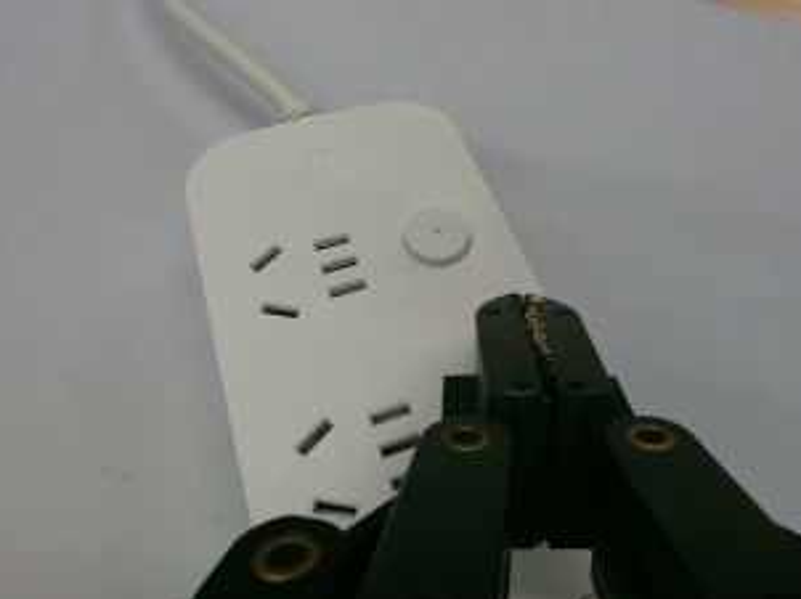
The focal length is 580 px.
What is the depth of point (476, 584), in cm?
5.0
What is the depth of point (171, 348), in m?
0.145
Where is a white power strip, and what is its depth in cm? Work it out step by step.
Position in the image: (335, 319)
Edges: (200, 274), (499, 214)
Span in pixels = sqrt((499 - 200)**2 + (274 - 214)**2) = 305 px
Actual span ~ 6.6 cm
Depth = focal length * actual span / span in pixels = 580 * 6.6 / 305 = 12.6 cm
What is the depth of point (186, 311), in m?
0.151
